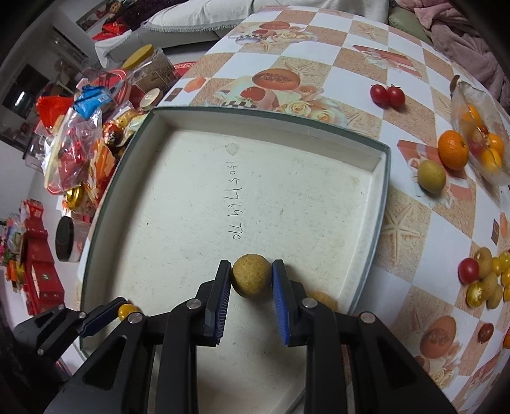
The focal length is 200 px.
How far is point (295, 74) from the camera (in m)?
0.17
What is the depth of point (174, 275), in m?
0.14
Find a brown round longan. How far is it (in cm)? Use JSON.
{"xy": [251, 275], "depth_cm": 10.8}
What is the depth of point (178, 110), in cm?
14.9
